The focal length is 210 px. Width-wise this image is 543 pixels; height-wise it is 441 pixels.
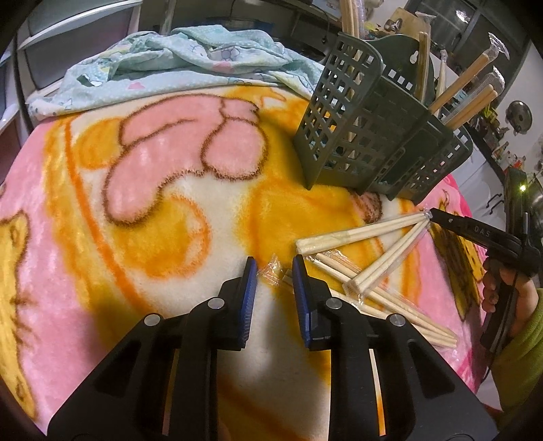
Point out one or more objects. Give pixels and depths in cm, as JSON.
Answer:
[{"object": "green caddy", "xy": [370, 142], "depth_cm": 14.0}, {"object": "blanket", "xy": [143, 210], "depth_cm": 11.4}]

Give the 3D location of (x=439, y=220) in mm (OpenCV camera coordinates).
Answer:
(220, 6, 209)

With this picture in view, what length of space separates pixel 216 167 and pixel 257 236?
6.2 centimetres

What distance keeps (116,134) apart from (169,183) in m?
0.083

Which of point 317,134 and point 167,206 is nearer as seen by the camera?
point 167,206

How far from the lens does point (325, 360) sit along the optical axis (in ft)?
0.327

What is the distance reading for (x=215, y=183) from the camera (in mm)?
143

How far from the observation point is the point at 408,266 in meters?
0.162

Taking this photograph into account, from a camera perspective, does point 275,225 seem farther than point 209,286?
Yes

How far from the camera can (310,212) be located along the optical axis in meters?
0.156

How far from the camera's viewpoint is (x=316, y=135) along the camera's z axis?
6.36 inches

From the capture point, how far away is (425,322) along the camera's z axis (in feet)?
0.428

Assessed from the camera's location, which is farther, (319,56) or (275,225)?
(319,56)

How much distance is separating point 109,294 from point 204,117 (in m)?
0.170

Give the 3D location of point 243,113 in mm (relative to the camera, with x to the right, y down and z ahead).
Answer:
(-30, -108, 202)

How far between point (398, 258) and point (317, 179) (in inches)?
4.08

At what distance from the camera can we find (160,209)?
119 mm

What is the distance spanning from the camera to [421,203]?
234 mm
